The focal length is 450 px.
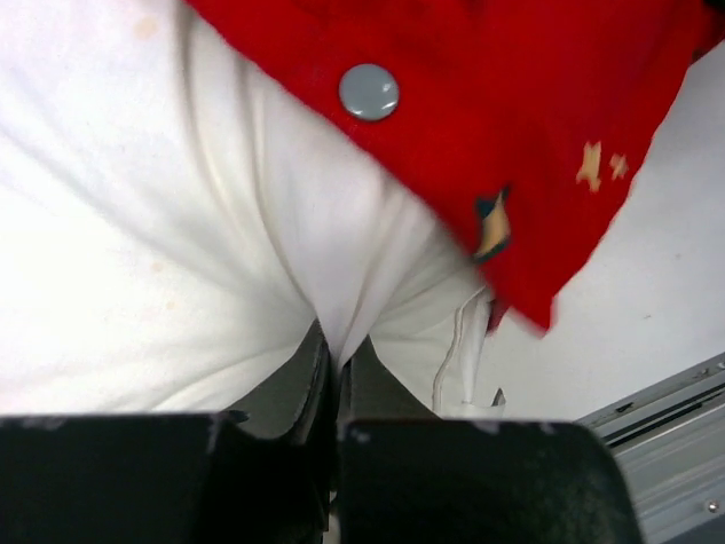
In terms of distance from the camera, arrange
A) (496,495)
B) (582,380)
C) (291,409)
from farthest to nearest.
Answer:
(582,380) → (291,409) → (496,495)

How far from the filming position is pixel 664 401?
0.375 meters

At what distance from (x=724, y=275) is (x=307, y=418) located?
17.29 inches

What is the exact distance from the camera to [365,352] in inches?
4.36

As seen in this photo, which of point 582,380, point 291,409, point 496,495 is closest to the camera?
point 496,495

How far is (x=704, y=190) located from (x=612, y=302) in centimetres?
12.6

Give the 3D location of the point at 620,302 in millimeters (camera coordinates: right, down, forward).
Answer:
(213, 26, 369)

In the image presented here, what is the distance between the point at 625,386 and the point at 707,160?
0.202m

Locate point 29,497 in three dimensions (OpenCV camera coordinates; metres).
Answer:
(-0.022, 0.015, 0.029)

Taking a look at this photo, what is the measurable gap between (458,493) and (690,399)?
17.82 inches

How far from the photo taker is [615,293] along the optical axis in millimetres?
369

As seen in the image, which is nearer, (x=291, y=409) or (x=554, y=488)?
(x=554, y=488)

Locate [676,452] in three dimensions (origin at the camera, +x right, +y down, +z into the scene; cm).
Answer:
(26.8, 15.5, 37.9)

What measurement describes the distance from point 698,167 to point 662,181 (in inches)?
1.36

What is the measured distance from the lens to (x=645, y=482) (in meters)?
0.377

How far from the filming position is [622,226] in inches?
14.55

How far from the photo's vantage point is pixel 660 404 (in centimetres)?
37.5

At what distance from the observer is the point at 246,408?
79 mm

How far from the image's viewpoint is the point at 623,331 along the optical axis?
0.370 meters

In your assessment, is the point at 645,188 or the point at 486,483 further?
the point at 645,188

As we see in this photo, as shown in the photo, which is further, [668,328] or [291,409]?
[668,328]

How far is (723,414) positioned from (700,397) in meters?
0.025

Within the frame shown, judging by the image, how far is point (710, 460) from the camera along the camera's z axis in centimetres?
38.2
